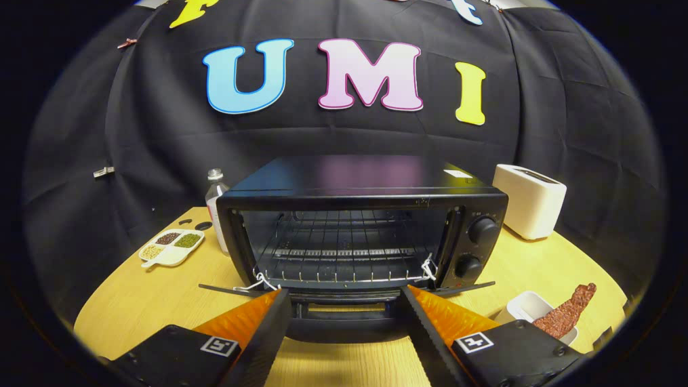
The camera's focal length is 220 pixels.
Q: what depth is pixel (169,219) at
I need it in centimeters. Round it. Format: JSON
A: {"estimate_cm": 65}
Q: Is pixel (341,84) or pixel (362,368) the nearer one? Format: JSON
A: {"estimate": "pixel (362,368)"}
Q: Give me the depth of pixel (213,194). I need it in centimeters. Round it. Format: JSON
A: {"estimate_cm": 36}
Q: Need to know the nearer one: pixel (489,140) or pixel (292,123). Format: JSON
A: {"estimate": "pixel (292,123)"}
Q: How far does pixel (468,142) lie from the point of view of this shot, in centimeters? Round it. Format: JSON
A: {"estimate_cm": 75}
